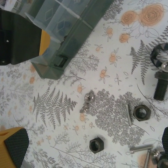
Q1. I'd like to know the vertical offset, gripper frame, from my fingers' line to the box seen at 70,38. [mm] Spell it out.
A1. Up by thirty-two millimetres.

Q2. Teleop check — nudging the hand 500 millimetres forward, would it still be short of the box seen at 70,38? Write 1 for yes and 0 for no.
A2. 0

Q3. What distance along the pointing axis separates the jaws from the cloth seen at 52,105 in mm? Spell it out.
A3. Two hundred ten millimetres.

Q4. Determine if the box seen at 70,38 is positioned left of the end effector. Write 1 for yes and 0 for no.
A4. 1

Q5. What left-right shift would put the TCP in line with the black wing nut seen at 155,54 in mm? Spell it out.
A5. Right by ninety-one millimetres.

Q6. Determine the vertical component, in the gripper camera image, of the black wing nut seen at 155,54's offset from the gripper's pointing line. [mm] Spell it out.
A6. Up by nineteen millimetres.

